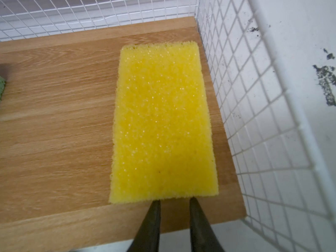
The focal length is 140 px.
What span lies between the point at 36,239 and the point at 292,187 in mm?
157

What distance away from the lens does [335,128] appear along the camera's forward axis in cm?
12.5

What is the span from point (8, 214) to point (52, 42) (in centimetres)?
15.4

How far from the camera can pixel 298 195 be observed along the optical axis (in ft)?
0.17

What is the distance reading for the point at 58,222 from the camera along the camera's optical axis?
10.5cm

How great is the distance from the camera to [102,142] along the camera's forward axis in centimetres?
12.1

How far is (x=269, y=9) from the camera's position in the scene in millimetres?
174

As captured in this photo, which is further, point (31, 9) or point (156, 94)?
point (31, 9)

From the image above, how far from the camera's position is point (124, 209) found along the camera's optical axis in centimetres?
10.4

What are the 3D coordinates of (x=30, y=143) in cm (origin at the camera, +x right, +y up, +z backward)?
(-11.5, -1.4, -12.4)

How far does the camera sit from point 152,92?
0.11m

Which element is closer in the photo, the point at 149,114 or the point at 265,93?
the point at 265,93

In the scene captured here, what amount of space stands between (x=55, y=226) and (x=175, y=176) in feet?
0.30

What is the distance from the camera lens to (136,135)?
0.324 ft

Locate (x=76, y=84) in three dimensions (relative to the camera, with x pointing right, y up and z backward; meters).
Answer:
(-0.087, 0.038, -0.140)

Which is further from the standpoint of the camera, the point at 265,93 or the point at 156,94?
the point at 156,94

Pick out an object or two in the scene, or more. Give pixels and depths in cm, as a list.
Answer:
- yellow sponge [163, 121]: 10.0 cm

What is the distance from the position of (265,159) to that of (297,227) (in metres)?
0.03
